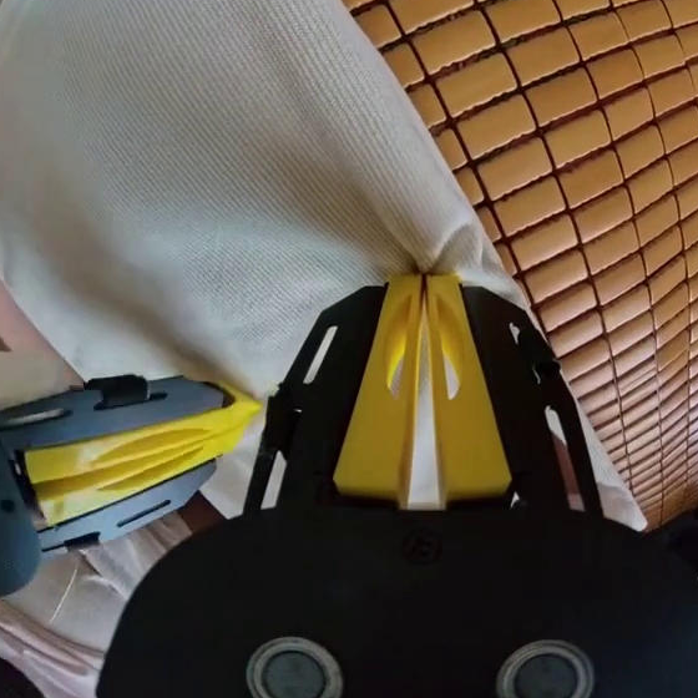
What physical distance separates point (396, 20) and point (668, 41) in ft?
0.498

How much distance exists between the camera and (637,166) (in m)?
0.122

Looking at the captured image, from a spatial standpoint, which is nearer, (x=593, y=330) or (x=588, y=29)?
(x=588, y=29)

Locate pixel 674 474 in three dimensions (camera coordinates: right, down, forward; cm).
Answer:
(34.2, 16.6, 27.1)

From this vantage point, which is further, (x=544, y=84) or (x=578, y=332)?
(x=578, y=332)

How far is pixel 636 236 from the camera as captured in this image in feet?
0.469

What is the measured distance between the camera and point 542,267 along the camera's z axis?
0.524ft

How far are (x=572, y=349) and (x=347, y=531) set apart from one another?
0.629 ft

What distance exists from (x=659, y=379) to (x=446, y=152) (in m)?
0.236

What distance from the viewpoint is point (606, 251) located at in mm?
150

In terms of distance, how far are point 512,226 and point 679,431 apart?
0.287 metres

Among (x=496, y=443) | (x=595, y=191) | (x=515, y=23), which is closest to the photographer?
(x=496, y=443)

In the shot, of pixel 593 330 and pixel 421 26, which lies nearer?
pixel 421 26

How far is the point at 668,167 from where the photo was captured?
119 mm

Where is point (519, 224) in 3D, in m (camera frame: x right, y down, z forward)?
(0.082, -0.058, 0.148)

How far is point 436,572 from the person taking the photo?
48mm

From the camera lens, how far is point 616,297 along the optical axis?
16.5 centimetres

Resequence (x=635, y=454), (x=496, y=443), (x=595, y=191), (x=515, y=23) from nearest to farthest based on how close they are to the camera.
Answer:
(x=496, y=443) < (x=515, y=23) < (x=595, y=191) < (x=635, y=454)

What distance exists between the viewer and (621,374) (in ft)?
0.643

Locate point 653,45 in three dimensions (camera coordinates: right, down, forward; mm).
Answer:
(152, -148, 84)

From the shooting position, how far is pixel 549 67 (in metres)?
0.105

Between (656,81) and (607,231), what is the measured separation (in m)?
0.090

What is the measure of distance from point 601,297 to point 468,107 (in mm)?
132
